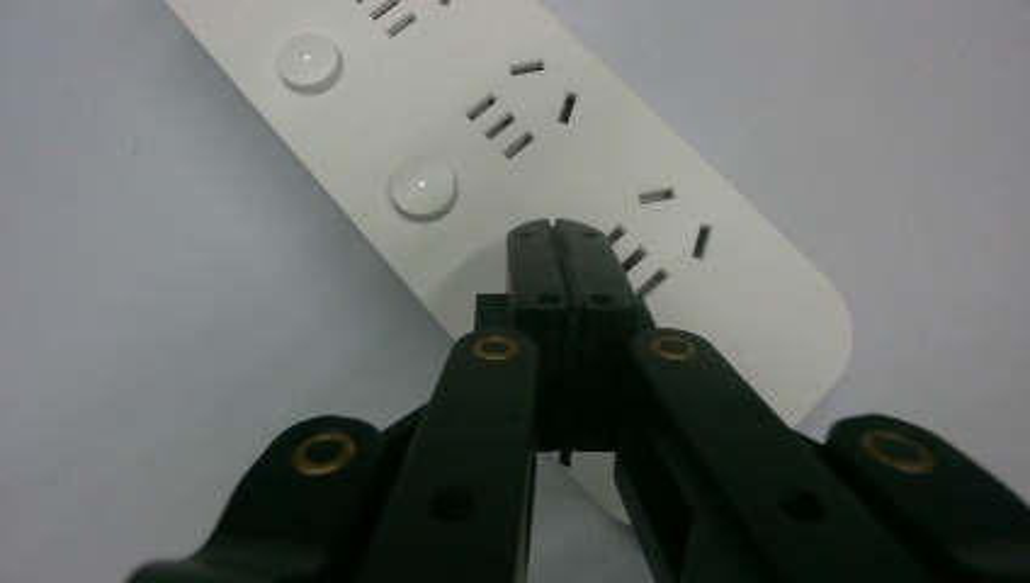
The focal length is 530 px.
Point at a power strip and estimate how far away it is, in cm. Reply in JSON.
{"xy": [467, 129], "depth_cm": 11.9}
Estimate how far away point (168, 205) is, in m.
0.150
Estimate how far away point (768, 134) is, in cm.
15.0
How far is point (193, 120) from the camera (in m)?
0.155
